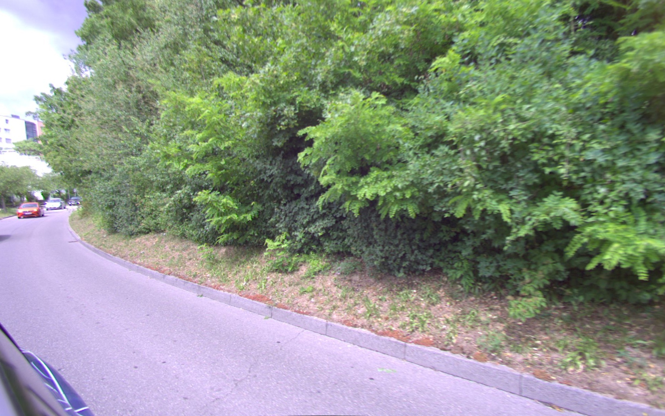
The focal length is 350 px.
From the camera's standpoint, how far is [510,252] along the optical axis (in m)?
3.61

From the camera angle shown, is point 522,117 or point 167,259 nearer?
point 522,117

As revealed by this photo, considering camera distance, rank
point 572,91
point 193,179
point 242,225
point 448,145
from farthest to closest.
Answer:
1. point 193,179
2. point 242,225
3. point 448,145
4. point 572,91

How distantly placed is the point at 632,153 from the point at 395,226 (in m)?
2.30

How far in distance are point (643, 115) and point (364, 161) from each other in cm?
237

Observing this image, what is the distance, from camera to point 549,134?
2.75 meters

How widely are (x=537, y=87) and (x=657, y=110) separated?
2.53 feet

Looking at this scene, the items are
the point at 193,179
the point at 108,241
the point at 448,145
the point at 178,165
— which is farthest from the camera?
the point at 108,241

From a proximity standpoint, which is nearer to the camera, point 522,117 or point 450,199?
point 522,117

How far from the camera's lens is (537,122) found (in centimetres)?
262

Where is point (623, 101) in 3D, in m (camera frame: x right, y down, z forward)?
(2.28, -0.79, 2.66)

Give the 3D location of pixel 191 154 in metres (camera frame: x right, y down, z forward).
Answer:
(-2.65, -1.00, 6.73)

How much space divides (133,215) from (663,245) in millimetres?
12182

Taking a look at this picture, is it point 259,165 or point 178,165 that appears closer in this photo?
point 259,165

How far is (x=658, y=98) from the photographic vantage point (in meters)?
2.54

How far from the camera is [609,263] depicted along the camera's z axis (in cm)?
252

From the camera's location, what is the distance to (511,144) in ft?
8.91

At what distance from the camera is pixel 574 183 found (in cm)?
295

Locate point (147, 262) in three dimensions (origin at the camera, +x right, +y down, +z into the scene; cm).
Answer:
(-418, 125, 803)

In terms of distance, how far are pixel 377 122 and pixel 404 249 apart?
60.6 inches

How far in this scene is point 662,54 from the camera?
2.22 metres

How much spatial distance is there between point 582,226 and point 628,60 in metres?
1.40

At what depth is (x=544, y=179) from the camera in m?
2.79
